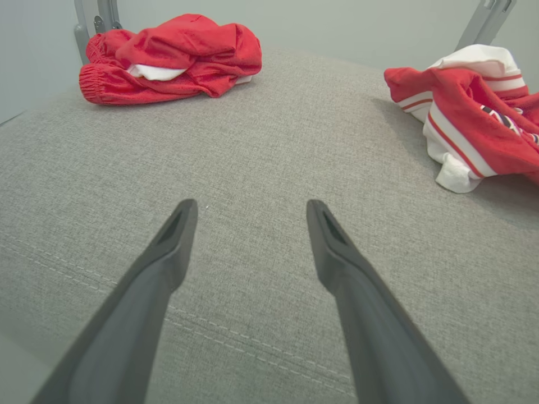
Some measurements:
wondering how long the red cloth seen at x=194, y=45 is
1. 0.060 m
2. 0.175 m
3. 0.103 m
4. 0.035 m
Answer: 2
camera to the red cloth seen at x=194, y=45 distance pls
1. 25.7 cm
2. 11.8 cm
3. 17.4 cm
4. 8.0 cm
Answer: 1
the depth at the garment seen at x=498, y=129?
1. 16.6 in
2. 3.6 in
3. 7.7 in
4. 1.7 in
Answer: 3
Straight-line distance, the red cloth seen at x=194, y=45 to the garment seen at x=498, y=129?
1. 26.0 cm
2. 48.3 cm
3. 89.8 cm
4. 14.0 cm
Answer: 1
